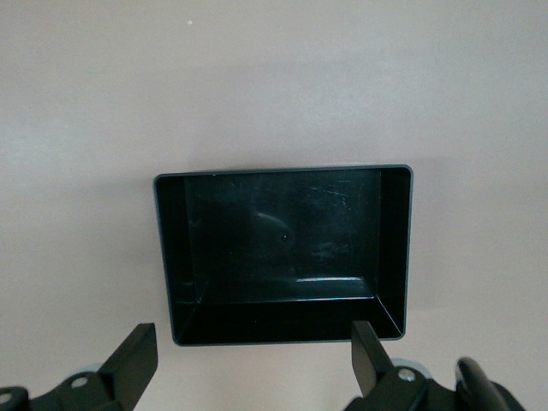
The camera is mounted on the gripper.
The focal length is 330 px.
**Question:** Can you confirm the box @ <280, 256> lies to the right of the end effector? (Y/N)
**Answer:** Y

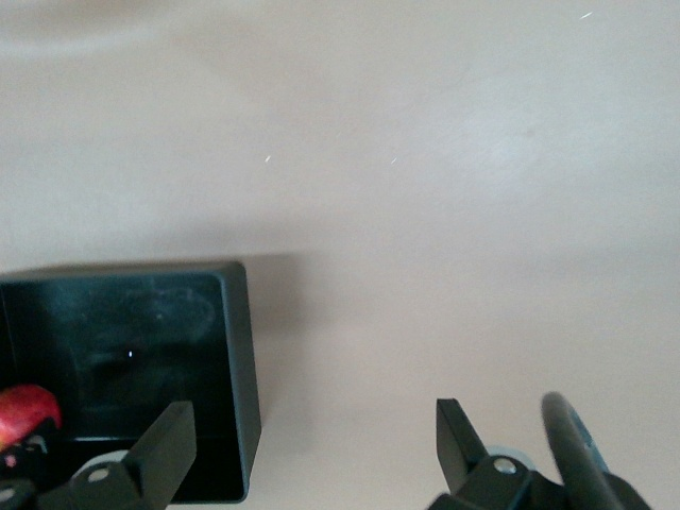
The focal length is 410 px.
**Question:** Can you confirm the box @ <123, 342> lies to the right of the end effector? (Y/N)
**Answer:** N

